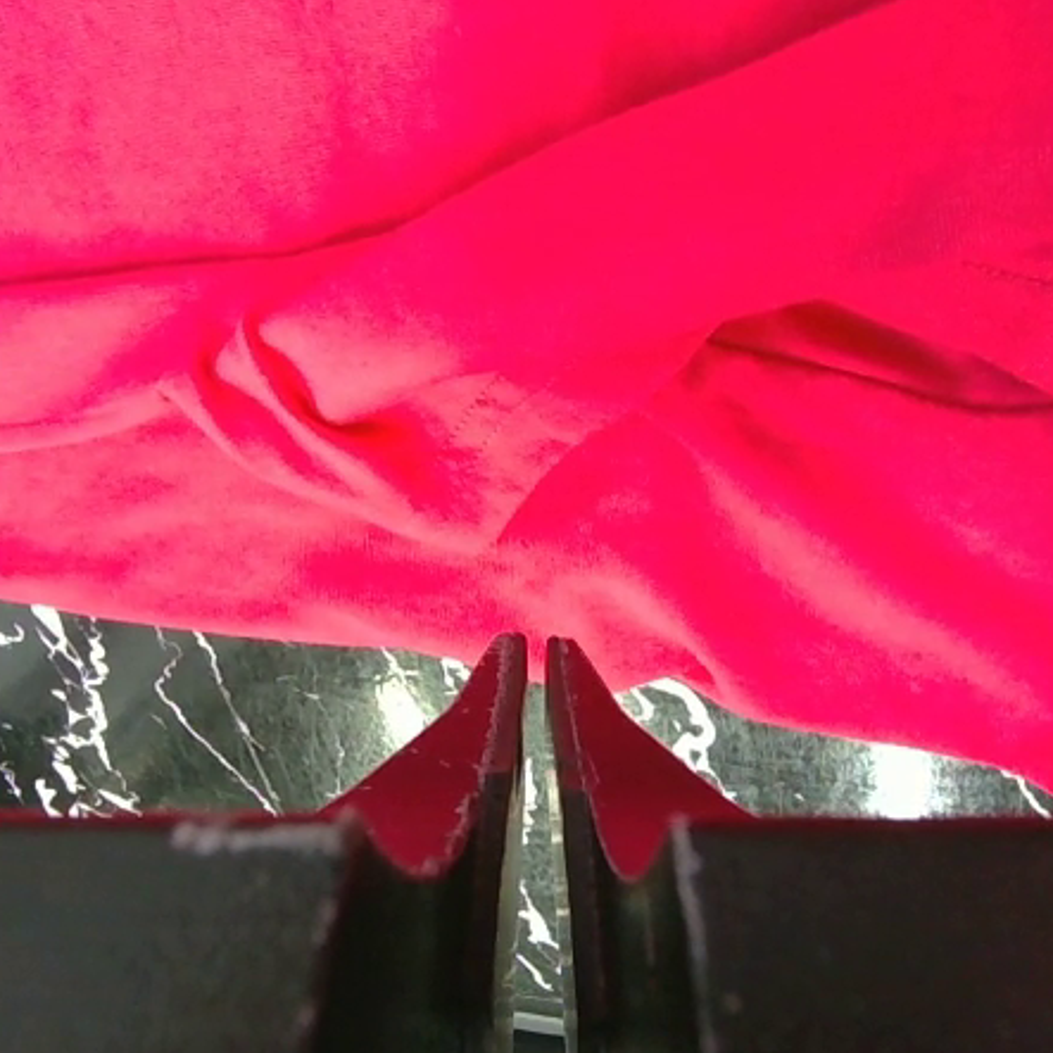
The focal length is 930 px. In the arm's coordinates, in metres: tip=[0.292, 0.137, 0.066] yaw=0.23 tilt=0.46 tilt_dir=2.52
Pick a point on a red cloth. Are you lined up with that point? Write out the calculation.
Red cloth: pixel (562, 310)
Where the gripper would land: (607, 516)
Gap right in the picture ≈ -0.006 m
Gap up in the picture ≈ 0.046 m
Picture right, in the arm's axes = (cos(yaw), sin(yaw)) = (cos(0.23), sin(0.23)) = (0.974, 0.228)
Picture up, in the arm's axes = (-sin(yaw), cos(yaw)) = (-0.228, 0.974)
Move = gap right × picture right + gap up × picture up = -0.006 × (0.974, 0.228) + 0.046 × (-0.228, 0.974) = (-0.016, 0.043) m
Goal = tip + move = (0.292, 0.137) + (-0.016, 0.043) = (0.276, 0.180) m
Length of the move = √((-0.016)² + 0.043²) = 0.046 m
Lined up (within 0.02 m)? 0.046 ≥ 0.02, so no
